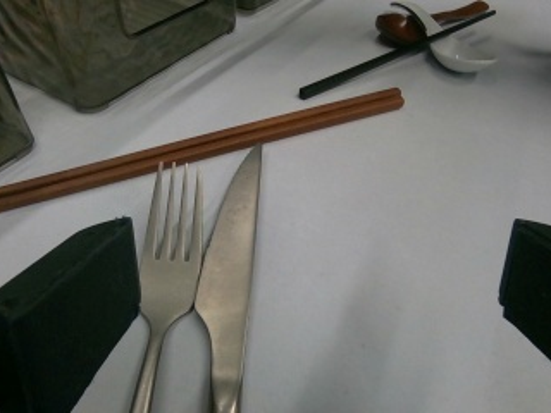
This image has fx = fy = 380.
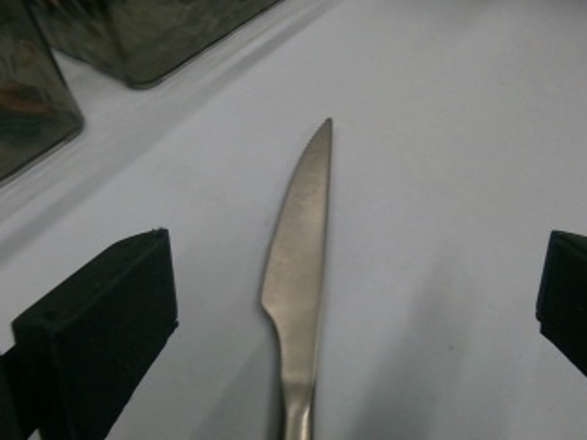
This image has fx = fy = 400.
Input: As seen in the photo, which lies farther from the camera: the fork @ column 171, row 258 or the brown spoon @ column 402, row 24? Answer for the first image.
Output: The more distant is the brown spoon.
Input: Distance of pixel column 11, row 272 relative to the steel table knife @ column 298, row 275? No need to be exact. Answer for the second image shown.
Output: Estimated: 4 inches.
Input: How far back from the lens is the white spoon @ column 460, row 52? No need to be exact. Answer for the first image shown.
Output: Somewhere near 11 inches.
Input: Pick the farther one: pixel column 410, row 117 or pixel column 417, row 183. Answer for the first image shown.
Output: The farther one is pixel column 410, row 117.
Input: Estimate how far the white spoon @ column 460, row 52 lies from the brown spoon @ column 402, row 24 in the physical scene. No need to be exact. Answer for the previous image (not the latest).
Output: My estimate is 2 inches.
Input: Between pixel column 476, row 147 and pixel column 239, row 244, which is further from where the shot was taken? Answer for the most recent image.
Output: Pixel column 476, row 147, I'd say.
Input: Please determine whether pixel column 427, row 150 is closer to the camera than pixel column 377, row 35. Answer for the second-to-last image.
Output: Yes
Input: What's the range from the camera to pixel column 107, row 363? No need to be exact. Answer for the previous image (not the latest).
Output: The camera is 5 inches from pixel column 107, row 363.
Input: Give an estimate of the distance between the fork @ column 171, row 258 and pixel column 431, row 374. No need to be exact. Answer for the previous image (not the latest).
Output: Estimated: 4 inches.
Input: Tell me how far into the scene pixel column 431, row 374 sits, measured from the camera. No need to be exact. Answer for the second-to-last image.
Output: It's roughly 5 inches from the lens.
